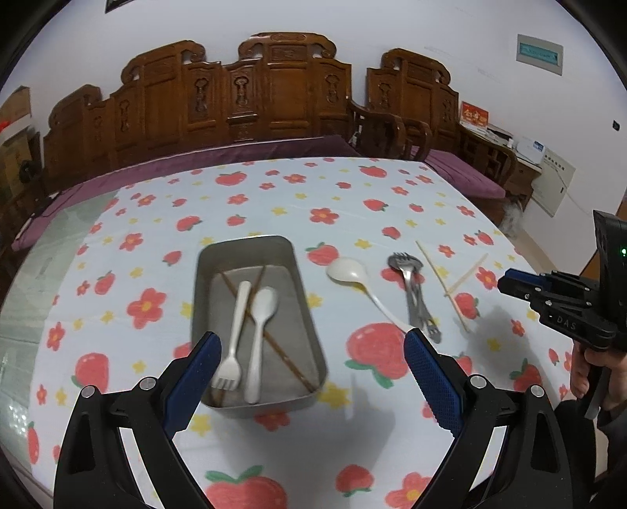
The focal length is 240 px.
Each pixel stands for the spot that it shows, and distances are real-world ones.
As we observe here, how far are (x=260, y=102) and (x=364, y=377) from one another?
1.291 m

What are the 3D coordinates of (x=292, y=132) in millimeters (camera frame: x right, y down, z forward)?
(-108, -713, 1136)

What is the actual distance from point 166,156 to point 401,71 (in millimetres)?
1430

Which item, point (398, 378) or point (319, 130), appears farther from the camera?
point (319, 130)

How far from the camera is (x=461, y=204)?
1.776ft

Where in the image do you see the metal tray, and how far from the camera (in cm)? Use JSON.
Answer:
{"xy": [204, 274], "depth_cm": 28.6}

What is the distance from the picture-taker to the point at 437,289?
0.332 metres

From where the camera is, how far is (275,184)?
1.740 feet

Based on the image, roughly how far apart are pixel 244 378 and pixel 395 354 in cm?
17.3

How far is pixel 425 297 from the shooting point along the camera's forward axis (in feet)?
1.053

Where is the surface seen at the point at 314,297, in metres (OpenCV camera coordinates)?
(0.002, 0.041, 0.312)

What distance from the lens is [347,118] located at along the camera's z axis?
114.1 cm

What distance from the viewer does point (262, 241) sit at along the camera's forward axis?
12.29 inches

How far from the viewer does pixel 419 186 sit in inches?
23.03

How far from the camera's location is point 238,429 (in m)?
0.190

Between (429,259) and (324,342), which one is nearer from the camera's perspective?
(324,342)

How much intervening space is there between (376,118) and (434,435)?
1.033 m

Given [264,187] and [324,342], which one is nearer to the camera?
[324,342]
